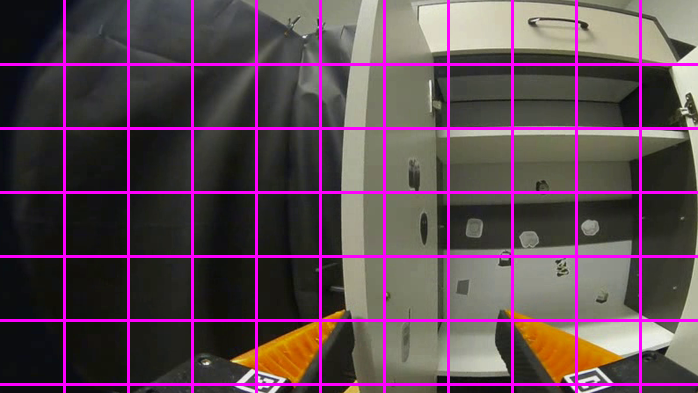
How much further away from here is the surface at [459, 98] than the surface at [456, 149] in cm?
13.3 cm
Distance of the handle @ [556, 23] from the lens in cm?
28.0 cm
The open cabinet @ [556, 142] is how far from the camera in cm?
36.6 cm
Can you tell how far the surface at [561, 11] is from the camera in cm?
27.3 cm
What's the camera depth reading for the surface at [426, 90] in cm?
33.6 cm
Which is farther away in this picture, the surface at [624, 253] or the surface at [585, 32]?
the surface at [624, 253]
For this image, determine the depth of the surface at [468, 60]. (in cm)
38.1 cm
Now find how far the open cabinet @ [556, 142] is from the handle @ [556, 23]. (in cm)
24.4 cm
